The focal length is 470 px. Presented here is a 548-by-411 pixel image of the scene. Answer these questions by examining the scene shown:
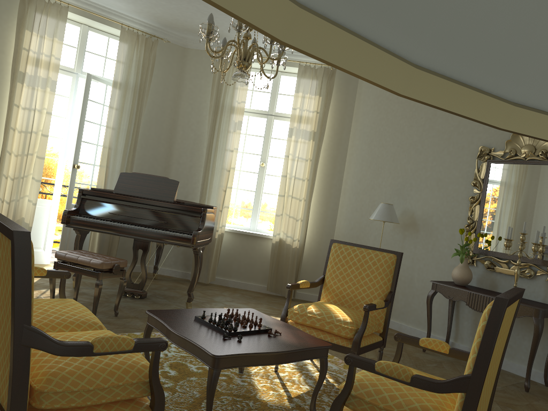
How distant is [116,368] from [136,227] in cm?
333

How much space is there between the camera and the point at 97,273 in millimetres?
4328

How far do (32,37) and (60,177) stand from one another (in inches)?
72.8

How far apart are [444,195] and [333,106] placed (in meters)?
2.23

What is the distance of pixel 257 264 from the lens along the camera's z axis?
280 inches

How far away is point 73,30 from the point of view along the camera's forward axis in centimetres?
657

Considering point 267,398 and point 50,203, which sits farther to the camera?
point 50,203

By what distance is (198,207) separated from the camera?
5427mm

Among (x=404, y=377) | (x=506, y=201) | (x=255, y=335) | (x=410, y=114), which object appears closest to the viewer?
(x=404, y=377)

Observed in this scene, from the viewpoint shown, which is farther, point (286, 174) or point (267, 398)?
point (286, 174)

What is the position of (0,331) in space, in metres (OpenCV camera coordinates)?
(-1.05, 0.48, 1.82)

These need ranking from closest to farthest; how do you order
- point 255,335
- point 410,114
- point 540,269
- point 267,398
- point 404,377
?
point 404,377 < point 255,335 < point 267,398 < point 540,269 < point 410,114

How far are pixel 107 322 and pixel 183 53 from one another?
4490 mm

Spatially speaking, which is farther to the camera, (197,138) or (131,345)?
(197,138)

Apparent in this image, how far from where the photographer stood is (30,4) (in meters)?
5.79

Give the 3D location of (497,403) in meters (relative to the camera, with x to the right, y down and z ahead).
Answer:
(1.82, 1.61, 3.86)

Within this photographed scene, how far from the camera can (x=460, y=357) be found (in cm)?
248

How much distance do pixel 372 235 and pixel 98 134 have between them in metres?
4.11

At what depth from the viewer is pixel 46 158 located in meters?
6.52

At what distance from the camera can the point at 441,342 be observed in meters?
2.54

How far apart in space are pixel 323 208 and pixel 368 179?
83 cm

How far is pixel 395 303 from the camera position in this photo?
6036 mm

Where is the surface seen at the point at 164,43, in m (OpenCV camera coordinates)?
(-1.64, -2.41, 7.07)
